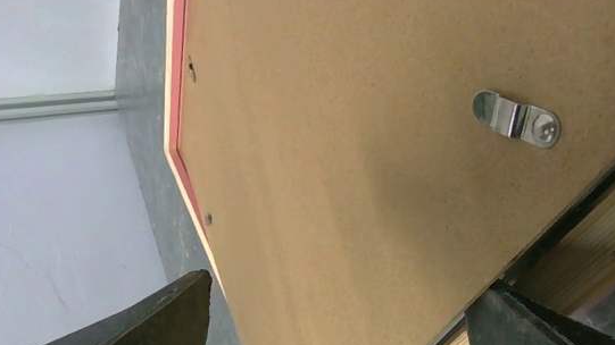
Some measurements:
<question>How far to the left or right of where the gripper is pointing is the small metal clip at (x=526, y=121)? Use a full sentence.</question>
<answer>The left/right displacement of the small metal clip at (x=526, y=121) relative to the tool tip is 4.9 centimeters right.</answer>
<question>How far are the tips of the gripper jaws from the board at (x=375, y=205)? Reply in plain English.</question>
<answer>Straight-line range from the fingertips to the board at (x=375, y=205): 5.0 centimeters.</answer>
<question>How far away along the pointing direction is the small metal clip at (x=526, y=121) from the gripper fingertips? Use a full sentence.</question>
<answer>Depth-wise, along the approach, the small metal clip at (x=526, y=121) lies in front of the fingers by 1.7 centimeters.</answer>
